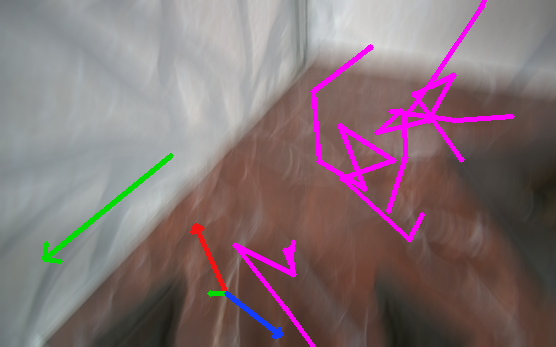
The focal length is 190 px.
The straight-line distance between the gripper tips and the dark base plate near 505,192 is 25.3 cm.
